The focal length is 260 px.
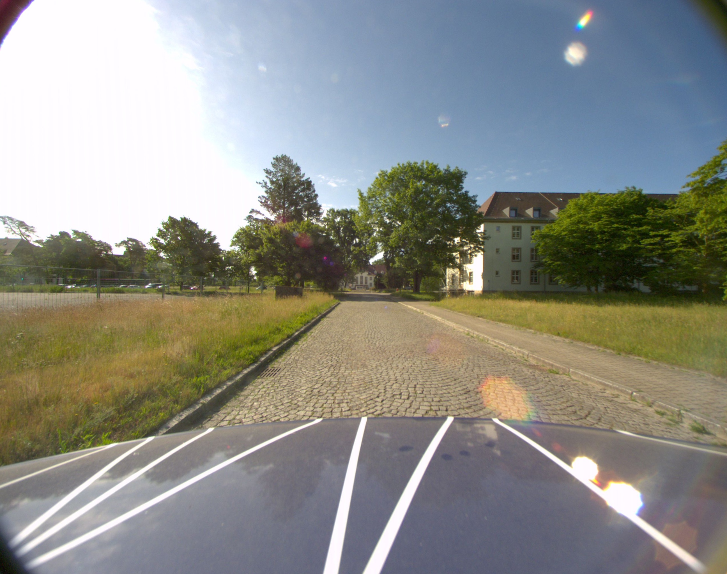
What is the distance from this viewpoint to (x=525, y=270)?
39.6m

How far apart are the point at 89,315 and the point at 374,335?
807cm

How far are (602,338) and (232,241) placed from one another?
4177cm

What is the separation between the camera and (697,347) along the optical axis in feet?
17.3

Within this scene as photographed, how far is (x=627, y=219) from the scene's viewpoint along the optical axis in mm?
27673

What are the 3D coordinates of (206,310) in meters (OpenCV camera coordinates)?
(-5.89, 0.76, 9.51)

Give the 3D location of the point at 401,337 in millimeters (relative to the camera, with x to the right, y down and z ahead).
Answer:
(1238, 1618, 8694)

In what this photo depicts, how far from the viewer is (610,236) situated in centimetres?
3188

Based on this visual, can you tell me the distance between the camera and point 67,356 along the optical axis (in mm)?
4535

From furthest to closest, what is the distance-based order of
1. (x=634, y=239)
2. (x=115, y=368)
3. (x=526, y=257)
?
1. (x=526, y=257)
2. (x=634, y=239)
3. (x=115, y=368)

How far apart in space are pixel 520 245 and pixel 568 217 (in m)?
8.07

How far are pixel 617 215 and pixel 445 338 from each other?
35814 millimetres

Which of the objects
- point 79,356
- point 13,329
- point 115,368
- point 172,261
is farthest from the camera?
point 172,261

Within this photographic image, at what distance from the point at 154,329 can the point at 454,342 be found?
8.43 meters

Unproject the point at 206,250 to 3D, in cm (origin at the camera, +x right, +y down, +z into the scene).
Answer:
(-2308, -570, 3714)

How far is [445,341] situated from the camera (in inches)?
330

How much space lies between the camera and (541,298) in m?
21.7

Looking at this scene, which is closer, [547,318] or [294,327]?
[294,327]

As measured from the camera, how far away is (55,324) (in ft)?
19.2

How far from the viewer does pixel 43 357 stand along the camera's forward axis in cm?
431

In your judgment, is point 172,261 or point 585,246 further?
point 172,261

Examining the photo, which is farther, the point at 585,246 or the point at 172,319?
the point at 585,246

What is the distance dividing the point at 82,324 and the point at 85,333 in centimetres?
22
